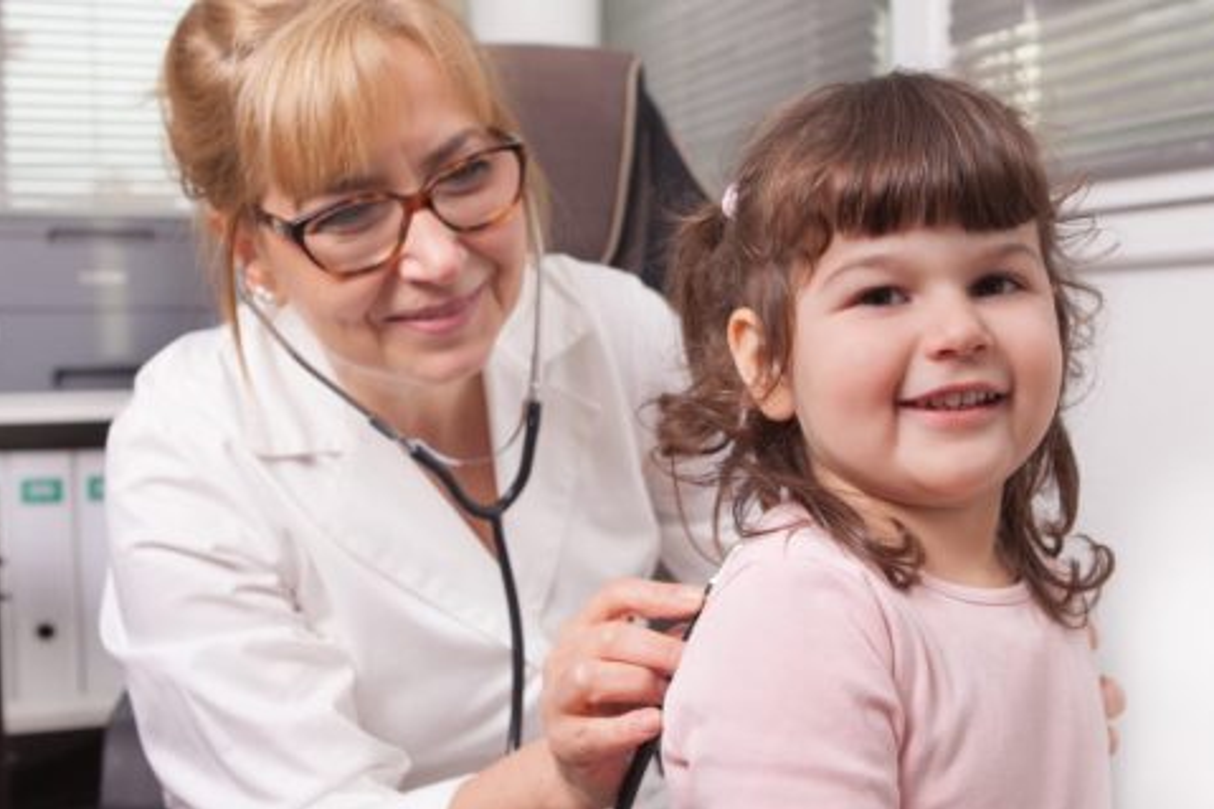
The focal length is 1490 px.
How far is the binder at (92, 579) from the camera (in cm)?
180.4
